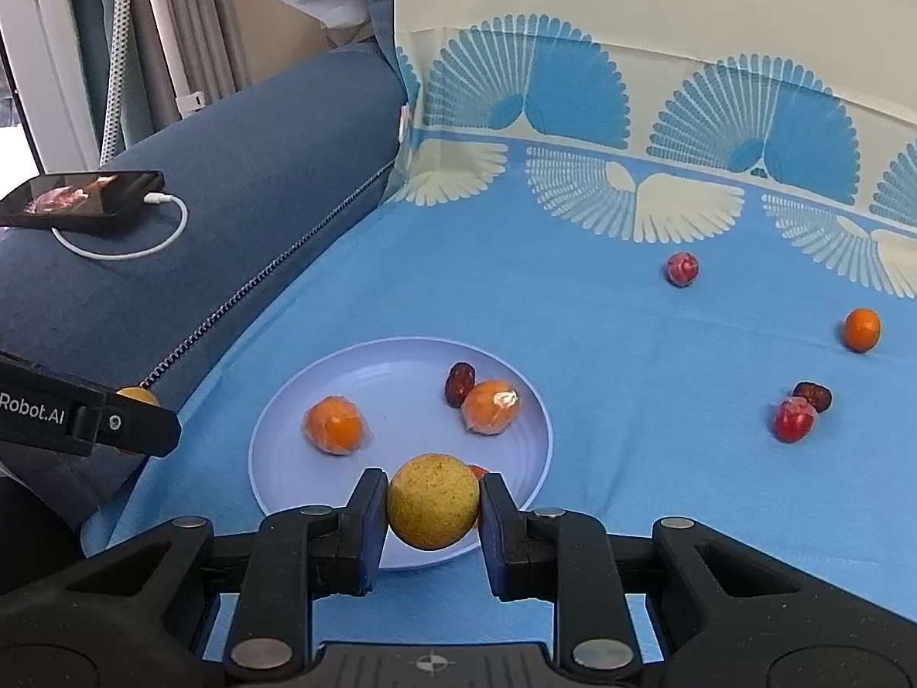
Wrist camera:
How much jaw opening does the round orange fruit at pixel (333, 426) require? Use cm. Answer: 3.9 cm
how far away is the pale blue plate from the camera in this shot
Use cm. Answer: 43.2 cm
The round orange fruit at pixel (333, 426) or the speckled yellow ball-shaped fruit at pixel (432, 493), which one's closer? Answer: the speckled yellow ball-shaped fruit
How far apart are the black phone at pixel (88, 203) and the speckled yellow ball-shaped fruit at pixel (432, 493) in real space, point to point? Use cm. Answer: 38.4 cm
Camera-to-black phone at pixel (88, 203) range? Use cm. Answer: 37.0 cm
